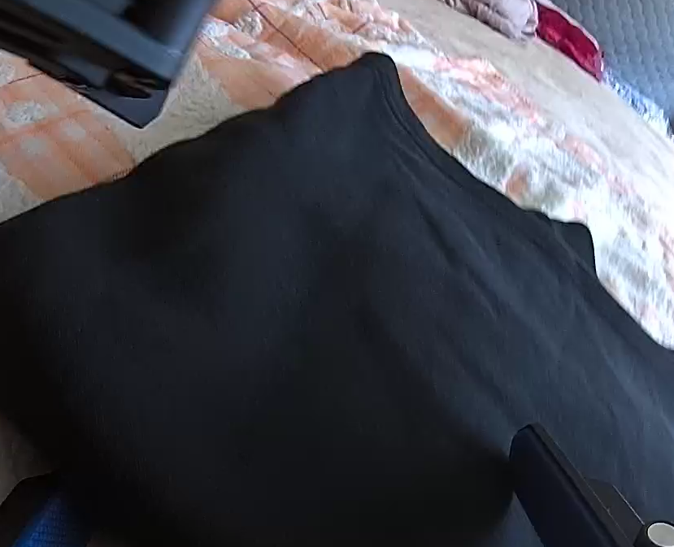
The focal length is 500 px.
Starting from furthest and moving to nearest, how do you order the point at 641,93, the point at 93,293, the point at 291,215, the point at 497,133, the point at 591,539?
the point at 641,93 → the point at 497,133 → the point at 291,215 → the point at 93,293 → the point at 591,539

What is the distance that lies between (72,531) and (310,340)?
2.66 inches

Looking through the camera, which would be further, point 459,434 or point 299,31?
point 299,31

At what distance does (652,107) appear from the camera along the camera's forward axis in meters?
1.491

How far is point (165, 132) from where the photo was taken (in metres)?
0.189

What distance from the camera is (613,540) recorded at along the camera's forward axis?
0.068m

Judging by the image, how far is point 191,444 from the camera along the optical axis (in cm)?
8.6

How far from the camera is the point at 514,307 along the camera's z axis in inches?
6.46

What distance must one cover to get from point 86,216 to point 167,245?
0.072 ft

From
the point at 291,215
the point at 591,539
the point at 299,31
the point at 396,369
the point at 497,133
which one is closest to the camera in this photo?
the point at 591,539

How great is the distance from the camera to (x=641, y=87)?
60.99 inches

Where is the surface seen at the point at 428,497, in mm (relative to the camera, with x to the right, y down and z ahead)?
(20, 47, 97)

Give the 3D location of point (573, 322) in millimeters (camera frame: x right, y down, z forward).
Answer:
(98, 19, 190)

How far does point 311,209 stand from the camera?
0.144 meters

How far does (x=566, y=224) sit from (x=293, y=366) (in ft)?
0.655

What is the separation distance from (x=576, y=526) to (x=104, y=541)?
0.095 m

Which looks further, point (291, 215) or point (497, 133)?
point (497, 133)

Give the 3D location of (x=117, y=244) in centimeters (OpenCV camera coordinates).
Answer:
(-5.0, -0.7, 10.7)

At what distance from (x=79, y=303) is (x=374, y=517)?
7.3 centimetres

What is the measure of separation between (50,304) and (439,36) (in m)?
0.632

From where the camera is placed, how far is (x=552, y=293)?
0.643ft

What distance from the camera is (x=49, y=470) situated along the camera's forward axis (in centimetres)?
8.9

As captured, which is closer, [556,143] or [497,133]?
[497,133]
